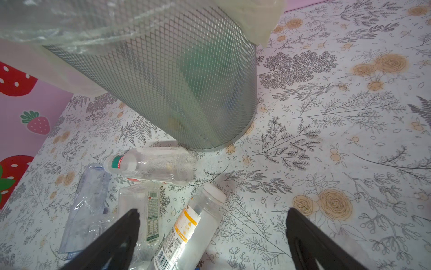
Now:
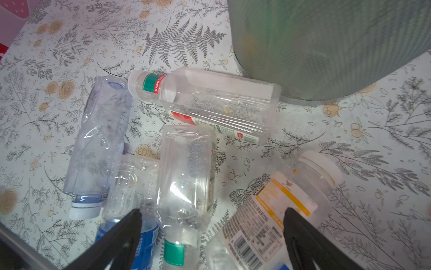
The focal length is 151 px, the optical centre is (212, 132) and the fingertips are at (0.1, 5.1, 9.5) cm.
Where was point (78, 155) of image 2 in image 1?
[69, 224]
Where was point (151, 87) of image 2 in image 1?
[116, 165]
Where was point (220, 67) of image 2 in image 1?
[165, 138]
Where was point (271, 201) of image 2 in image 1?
[178, 222]
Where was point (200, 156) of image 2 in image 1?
[142, 204]
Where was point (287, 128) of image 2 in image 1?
[206, 169]
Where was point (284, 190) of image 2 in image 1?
[185, 213]
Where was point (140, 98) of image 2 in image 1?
[113, 172]
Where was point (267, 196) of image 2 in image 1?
[178, 220]
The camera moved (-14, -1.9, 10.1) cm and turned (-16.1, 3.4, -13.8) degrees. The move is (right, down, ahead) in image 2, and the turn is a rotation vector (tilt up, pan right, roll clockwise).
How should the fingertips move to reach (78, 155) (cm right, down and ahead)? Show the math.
Match in image 1: (69, 224)
Lens distortion: small
Without the rotation = (69, 224) rotated by (16.1, -3.4, 13.8) degrees = (53, 142)
Parallax in x = 53 − 78 = -25 px
Pixels from centre = 53 − 212 = -159 px
Depth = (focal length × move right − pixels from centre × move ahead) ÷ parallax = (151 × (-14) − (-159) × 10.1) ÷ (-25) = (-2114 − (-1605.9)) ÷ (-25) = -508.1 ÷ (-25) = 20.3 cm
Right of the camera ≈ -18.2 cm
Down from the camera ≈ 2.9 cm
From the fingertips = (right, down, depth) − fingertips = (-18.2, 2.9, 20.3) − (0.1, 5.1, 9.5) = (-18.3, -2.2, 10.8) cm
Would the fingertips close on that exact spot? no
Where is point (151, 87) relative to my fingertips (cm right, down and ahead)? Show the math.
Match in image 1: (116, 165)
Lens distortion: small
Without the rotation = (116, 165) rotated by (16.1, -3.4, 13.8) degrees = (103, 97)
Parallax in x = 103 − 151 = -48 px
Pixels from centre = 103 − 212 = -109 px
Depth = (focal length × move right − pixels from centre × move ahead) ÷ parallax = (151 × (-14) − (-109) × 10.1) ÷ (-48) = (-2114 − (-1100.9)) ÷ (-48) = -1013.1 ÷ (-48) = 21.1 cm
Right of the camera ≈ -8.5 cm
Down from the camera ≈ -5.8 cm
From the fingertips = (right, down, depth) − fingertips = (-8.5, -5.8, 21.1) − (0.1, 5.1, 9.5) = (-8.6, -10.9, 11.6) cm
Would the fingertips close on that exact spot? no
